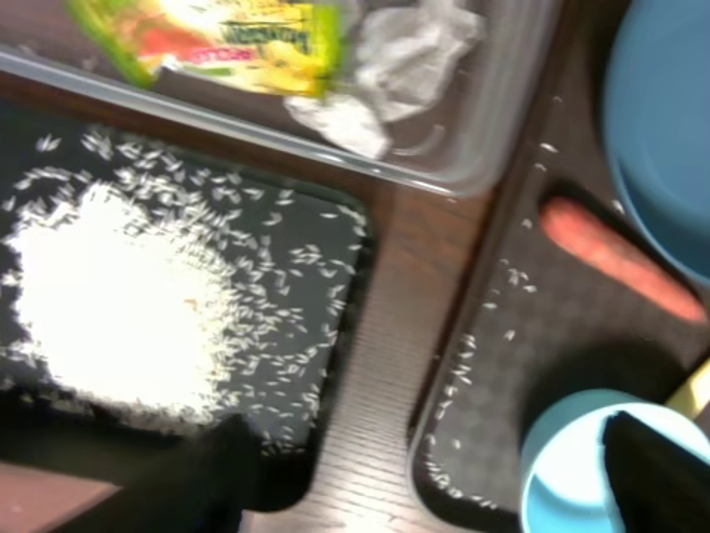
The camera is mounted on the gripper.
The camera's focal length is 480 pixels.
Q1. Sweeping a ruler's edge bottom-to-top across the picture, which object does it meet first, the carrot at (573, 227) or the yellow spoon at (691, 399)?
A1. The yellow spoon.

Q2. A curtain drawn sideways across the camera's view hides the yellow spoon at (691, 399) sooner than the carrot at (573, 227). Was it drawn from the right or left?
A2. Right.

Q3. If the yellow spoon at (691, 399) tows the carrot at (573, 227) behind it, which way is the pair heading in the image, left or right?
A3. Right.

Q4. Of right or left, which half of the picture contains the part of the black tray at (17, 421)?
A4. Left.

